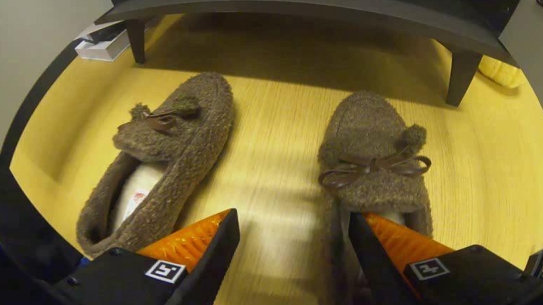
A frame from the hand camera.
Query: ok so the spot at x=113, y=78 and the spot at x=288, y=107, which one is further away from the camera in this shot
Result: the spot at x=113, y=78
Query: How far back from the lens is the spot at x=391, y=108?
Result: about 18.6 cm
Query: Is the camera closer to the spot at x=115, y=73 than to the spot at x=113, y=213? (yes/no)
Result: no
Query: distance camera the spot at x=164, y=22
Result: about 34.5 cm
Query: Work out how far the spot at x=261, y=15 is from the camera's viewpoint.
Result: about 32.7 cm
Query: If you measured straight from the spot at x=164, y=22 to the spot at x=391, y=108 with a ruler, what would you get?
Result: about 44.0 cm
